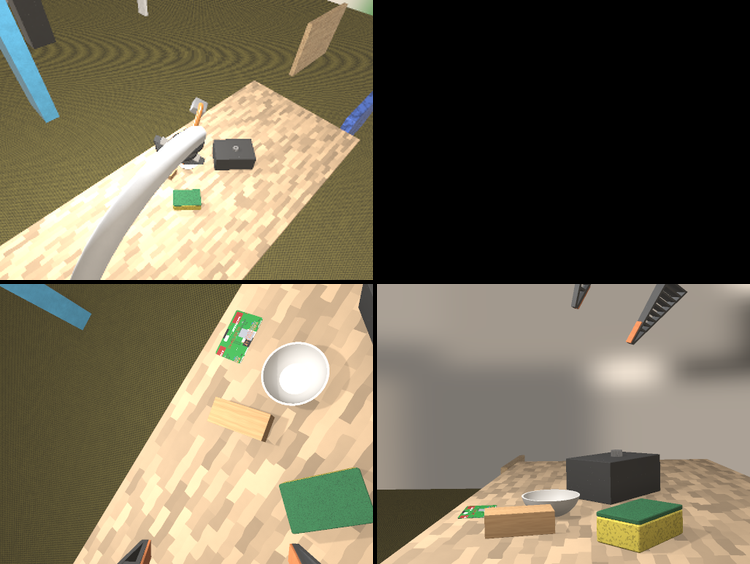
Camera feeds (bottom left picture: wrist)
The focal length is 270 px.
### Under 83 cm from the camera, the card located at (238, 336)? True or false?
True.

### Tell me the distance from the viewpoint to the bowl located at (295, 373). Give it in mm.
411 mm or so.

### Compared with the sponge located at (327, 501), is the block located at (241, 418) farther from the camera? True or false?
True.

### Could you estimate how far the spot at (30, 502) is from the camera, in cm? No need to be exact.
Roughly 192 cm from the viewpoint.

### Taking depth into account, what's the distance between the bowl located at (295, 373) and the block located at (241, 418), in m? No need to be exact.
Approximately 0.11 m.

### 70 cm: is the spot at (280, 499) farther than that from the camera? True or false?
False.

